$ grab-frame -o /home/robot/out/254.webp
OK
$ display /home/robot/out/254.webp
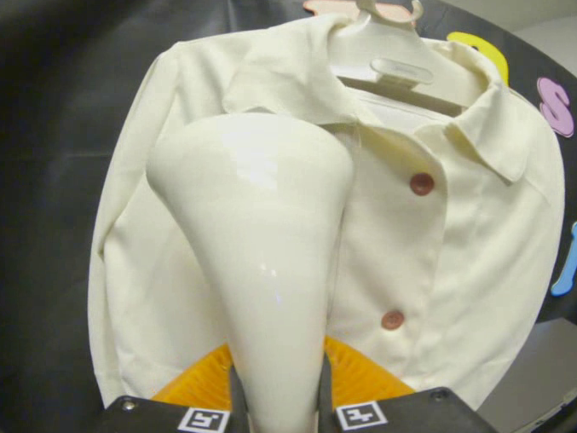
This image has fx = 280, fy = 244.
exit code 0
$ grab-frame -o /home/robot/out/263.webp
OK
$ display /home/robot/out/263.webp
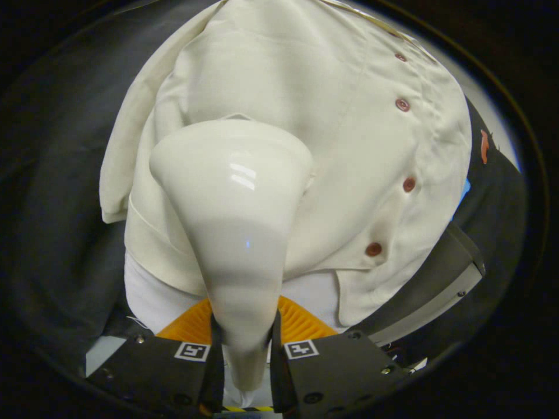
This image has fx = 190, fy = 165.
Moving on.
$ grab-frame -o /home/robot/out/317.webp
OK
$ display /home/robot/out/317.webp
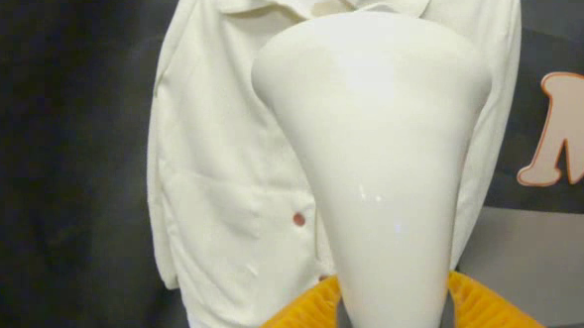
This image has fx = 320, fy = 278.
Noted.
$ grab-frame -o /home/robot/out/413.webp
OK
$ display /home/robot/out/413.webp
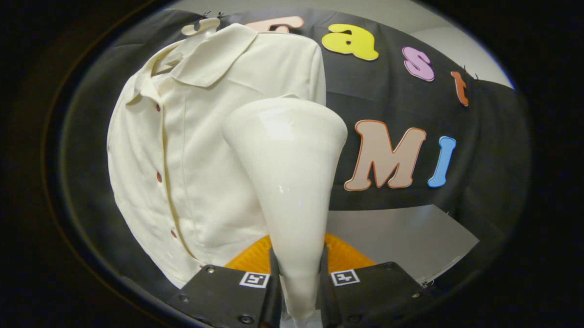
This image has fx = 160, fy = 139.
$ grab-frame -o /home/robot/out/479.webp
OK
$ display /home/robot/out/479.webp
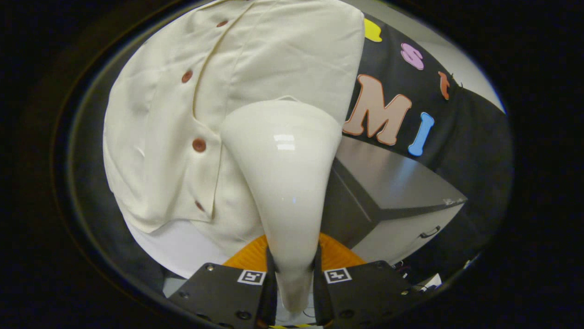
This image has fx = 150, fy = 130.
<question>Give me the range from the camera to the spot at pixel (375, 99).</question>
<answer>490 millimetres</answer>
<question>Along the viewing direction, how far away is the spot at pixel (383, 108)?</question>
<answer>512 millimetres</answer>
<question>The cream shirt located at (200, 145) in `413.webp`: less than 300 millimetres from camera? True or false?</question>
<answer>true</answer>
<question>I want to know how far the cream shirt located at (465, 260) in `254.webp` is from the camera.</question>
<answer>178 millimetres</answer>
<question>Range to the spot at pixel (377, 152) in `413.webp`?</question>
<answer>521 millimetres</answer>
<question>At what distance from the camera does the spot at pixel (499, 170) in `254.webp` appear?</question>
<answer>166 millimetres</answer>
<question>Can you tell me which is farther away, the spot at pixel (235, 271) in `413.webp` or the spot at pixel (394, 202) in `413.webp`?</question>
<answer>the spot at pixel (394, 202) in `413.webp`</answer>
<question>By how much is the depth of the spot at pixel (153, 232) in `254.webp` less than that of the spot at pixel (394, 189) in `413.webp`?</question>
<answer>371 millimetres</answer>
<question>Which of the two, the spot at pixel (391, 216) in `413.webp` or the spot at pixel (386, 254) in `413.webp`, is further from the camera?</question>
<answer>the spot at pixel (391, 216) in `413.webp`</answer>
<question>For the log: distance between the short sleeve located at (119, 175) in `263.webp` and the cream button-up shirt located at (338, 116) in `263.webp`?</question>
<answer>218 millimetres</answer>
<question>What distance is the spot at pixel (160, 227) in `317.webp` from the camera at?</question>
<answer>480 millimetres</answer>
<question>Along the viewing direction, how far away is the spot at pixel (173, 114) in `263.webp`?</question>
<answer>113 millimetres</answer>
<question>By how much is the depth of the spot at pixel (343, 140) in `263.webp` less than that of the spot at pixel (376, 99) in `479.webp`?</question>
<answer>359 millimetres</answer>
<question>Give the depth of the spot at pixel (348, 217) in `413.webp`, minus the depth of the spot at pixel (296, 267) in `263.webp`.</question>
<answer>272 millimetres</answer>
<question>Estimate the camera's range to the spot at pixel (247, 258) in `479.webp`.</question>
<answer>81 millimetres</answer>
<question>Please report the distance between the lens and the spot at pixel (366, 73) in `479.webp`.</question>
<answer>433 millimetres</answer>
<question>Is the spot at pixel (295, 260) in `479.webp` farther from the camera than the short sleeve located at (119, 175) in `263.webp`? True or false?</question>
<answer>false</answer>
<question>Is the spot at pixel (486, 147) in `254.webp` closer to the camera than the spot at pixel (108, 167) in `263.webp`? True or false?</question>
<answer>false</answer>
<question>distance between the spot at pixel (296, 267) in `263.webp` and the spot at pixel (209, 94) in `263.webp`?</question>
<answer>166 millimetres</answer>
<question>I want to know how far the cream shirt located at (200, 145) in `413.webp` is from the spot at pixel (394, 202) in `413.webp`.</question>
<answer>748 millimetres</answer>
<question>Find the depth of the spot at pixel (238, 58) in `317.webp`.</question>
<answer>334 millimetres</answer>
